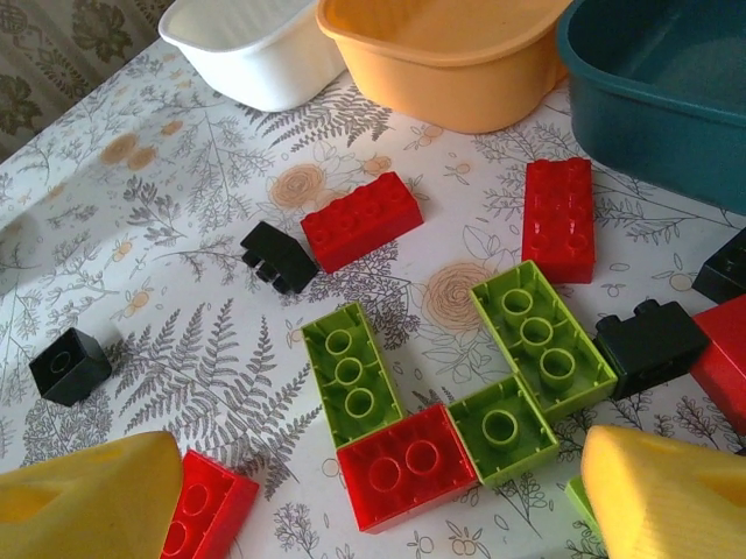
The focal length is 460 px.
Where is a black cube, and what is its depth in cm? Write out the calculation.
Location: (72, 365)
Endpoints: (49, 346), (90, 392)
Apparent span = √((90 − 49)² + (392 − 346)²) = 62 px
Physical span ≈ 3.7 cm
Depth = focal length × physical span / apparent span = 460 × 3.7 / 62 = 27.5 cm
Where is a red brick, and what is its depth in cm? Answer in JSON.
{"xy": [405, 466], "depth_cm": 17.8}
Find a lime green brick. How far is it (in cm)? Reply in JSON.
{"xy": [351, 373], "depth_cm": 21.2}
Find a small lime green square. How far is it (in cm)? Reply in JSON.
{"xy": [502, 427], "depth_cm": 18.1}
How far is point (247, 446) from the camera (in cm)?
22.2
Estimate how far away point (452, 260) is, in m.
0.245
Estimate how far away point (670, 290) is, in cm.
20.3
